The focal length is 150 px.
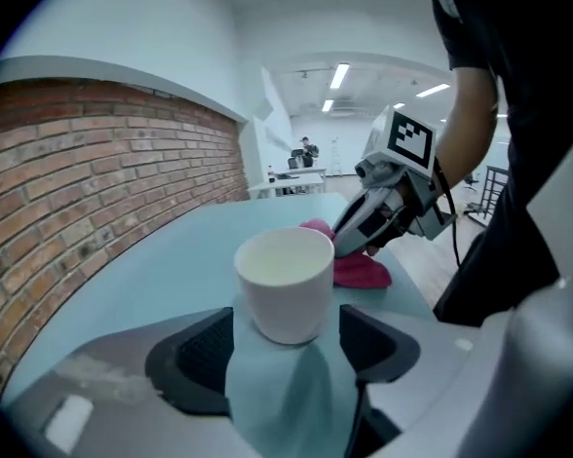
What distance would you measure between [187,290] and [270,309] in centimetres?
18.8

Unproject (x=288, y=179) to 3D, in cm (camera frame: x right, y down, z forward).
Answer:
(2.5, -46.1, 133.7)

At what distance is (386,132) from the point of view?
11.7cm

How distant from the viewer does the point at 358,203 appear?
0.667ft

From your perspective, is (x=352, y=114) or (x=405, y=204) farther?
(x=352, y=114)

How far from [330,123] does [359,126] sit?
3.176ft

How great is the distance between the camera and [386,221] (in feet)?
0.484

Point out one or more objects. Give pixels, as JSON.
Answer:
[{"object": "mug", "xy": [286, 283]}, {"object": "brick wall", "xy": [74, 185]}]

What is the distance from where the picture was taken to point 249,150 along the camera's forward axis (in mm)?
1397

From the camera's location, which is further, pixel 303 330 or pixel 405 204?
pixel 405 204

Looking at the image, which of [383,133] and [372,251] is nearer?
[383,133]

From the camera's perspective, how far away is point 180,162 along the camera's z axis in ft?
2.157

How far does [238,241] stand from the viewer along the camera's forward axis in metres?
0.339

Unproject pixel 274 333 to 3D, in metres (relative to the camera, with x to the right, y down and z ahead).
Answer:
(-0.010, 0.095, 0.115)

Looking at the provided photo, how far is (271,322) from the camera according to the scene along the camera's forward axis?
4.18 inches

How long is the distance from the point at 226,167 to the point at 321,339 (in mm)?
1314

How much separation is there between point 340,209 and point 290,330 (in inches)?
15.92

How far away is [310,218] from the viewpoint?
0.409 meters
